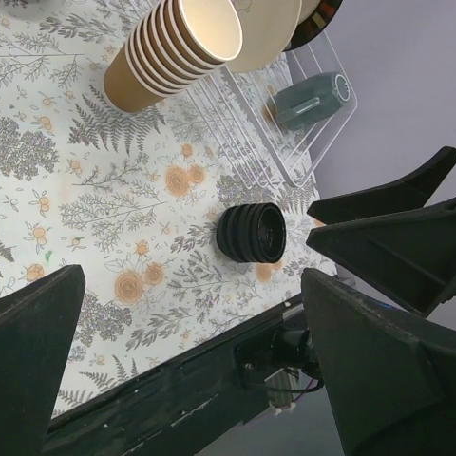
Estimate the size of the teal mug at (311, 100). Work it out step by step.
Real span ≈ 13.6 cm
Edge pixels: (275, 117), (348, 83)
Apparent span = √((348 - 275)² + (117 - 83)²) = 81 px
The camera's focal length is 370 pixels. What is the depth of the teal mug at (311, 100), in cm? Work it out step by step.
Distance = focal length × real span / apparent span = 370 × 13.6 / 81 = 62.1 cm
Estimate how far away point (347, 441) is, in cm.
10.5
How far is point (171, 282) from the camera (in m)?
0.514
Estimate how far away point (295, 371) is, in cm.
62.9
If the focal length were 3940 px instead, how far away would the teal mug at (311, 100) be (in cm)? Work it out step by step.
Distance = focal length × real span / apparent span = 3940 × 13.6 / 81 = 661.5 cm
